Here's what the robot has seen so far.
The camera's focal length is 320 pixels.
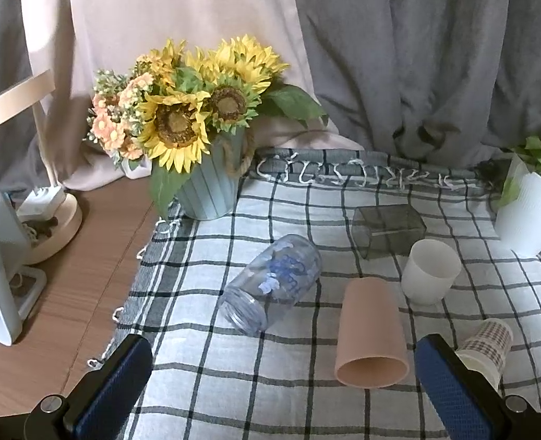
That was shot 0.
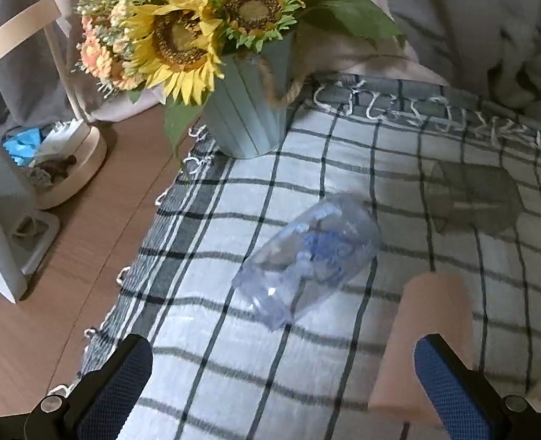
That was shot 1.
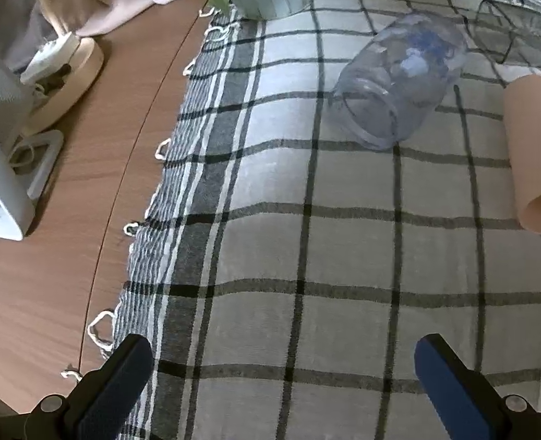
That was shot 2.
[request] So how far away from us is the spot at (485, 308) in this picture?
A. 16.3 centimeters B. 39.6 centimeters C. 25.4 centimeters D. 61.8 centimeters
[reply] A
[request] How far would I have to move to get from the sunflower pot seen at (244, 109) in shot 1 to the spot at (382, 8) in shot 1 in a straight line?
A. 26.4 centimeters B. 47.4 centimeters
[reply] A
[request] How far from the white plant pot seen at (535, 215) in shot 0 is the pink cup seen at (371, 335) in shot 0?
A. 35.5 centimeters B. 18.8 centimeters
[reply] A
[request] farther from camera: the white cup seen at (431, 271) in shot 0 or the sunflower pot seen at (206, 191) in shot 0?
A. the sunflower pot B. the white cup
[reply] A
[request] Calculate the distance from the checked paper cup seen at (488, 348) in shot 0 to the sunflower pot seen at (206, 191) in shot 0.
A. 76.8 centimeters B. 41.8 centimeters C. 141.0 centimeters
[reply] B
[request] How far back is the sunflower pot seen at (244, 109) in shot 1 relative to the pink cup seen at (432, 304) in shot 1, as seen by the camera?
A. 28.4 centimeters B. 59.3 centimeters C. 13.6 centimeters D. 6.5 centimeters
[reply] C
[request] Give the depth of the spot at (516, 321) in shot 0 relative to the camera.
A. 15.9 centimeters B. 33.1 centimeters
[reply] B
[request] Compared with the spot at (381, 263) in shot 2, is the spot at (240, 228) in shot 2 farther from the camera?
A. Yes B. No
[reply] A
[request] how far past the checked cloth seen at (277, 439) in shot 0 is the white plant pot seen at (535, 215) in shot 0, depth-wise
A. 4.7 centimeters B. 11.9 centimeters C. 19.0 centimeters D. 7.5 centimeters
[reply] B
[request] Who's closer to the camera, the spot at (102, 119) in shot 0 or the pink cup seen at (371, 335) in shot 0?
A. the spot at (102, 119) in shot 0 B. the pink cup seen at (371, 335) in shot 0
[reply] B
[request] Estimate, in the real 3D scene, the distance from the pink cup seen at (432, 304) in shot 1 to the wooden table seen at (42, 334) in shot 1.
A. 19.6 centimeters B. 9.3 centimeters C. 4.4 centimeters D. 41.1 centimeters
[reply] D
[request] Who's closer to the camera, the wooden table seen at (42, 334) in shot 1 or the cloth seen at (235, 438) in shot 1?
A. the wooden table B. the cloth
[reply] B
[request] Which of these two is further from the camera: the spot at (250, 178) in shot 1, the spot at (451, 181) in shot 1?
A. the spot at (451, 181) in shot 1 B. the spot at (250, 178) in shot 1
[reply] B
